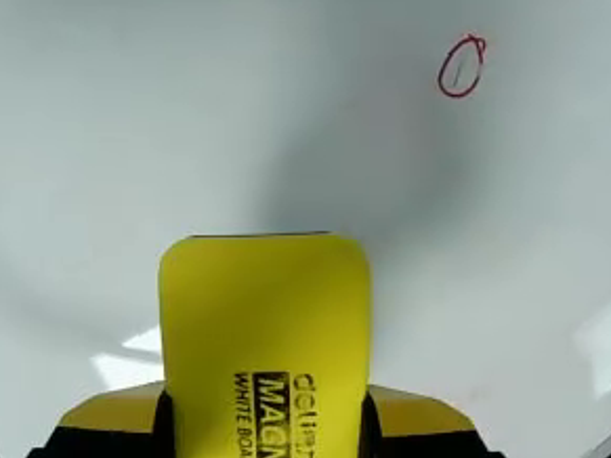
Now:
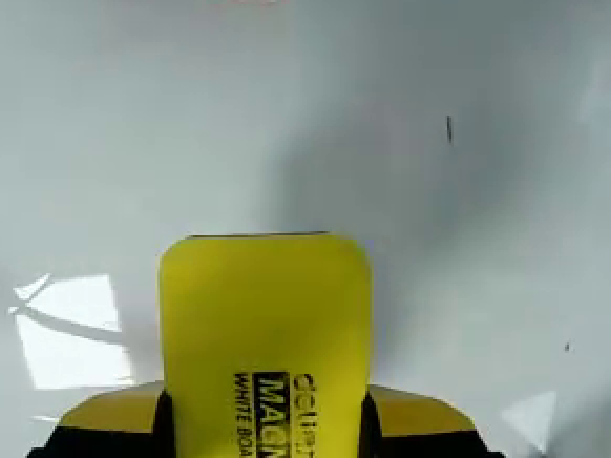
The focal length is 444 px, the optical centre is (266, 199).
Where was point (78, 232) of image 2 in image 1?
[294, 34]
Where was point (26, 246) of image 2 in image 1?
[244, 64]
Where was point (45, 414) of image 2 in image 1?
hidden
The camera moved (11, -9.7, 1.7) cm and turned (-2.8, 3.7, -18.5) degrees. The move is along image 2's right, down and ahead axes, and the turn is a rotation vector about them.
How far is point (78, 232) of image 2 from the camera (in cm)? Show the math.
Same point in image 1: (294, 34)
Lens distortion: too large to triangulate
Depth by eye ~ 18.4 cm
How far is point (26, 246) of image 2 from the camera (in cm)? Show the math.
Same point in image 1: (244, 64)
Lens distortion: too large to triangulate
Depth by eye ~ 18.2 cm
